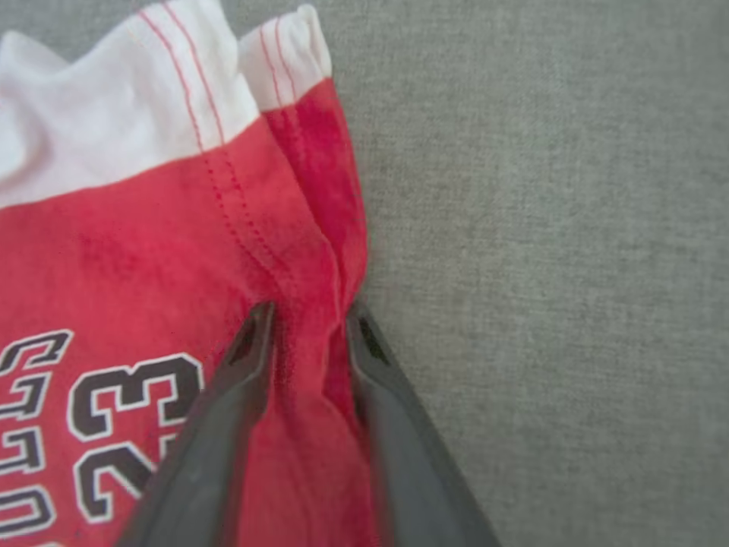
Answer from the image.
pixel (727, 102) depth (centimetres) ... 10.2
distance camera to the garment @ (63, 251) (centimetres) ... 10.1
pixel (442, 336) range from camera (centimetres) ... 9.7
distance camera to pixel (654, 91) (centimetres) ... 10.3
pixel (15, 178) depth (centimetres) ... 10.1
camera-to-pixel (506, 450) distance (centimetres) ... 9.3
